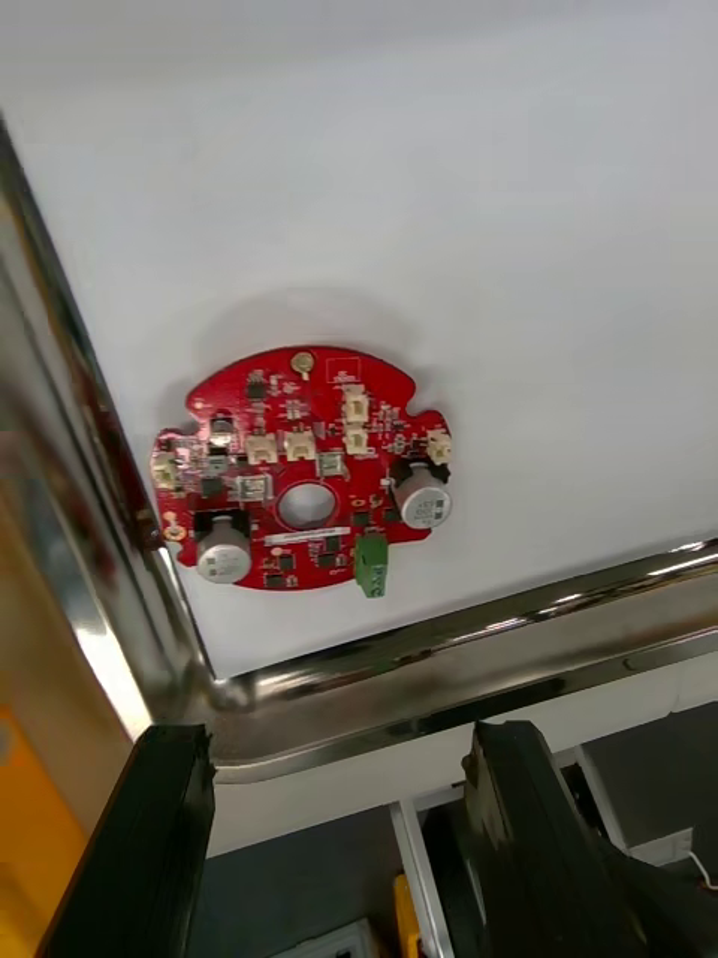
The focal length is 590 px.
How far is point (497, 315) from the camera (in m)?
0.185
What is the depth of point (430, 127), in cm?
16.0
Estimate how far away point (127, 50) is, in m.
0.140
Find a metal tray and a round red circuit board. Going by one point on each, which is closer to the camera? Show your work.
Metal tray: pixel (449, 629), depth ≈ 23.0 cm
Round red circuit board: pixel (301, 473), depth ≈ 18.3 cm
Compare the depths: 18.3 < 23.0
Closer to the camera: round red circuit board
